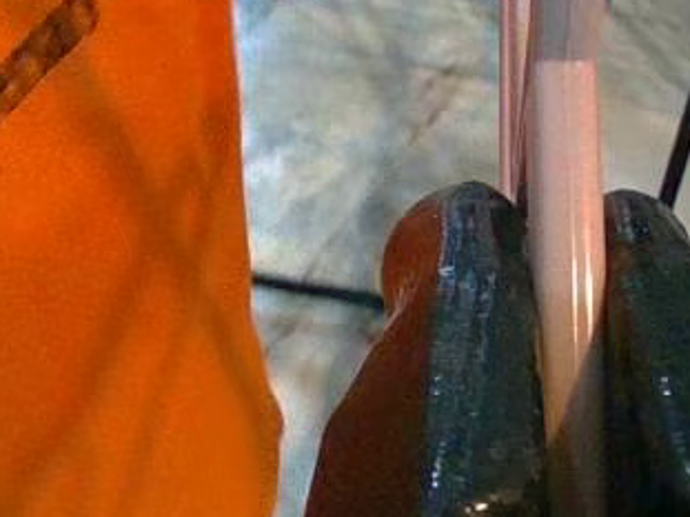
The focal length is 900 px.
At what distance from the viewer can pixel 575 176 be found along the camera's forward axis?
74 millimetres

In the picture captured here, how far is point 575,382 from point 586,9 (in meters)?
0.032

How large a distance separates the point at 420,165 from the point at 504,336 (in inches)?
42.43

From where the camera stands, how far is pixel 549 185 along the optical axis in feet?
0.245

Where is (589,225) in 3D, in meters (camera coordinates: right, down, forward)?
(0.020, -0.003, 0.073)

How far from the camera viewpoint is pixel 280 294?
1.002 m

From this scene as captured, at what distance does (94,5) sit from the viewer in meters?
0.362

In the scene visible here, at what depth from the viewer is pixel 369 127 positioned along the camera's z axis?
117.5 cm

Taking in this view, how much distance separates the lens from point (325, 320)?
3.221 feet

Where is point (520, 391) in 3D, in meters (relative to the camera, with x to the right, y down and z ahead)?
(0.013, 0.010, 0.064)

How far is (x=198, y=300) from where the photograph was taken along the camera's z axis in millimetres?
475

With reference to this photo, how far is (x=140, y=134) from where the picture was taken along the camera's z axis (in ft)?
1.329

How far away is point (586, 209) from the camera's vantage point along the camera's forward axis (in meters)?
0.074

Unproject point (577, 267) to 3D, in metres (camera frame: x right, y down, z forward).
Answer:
(0.019, 0.001, 0.072)
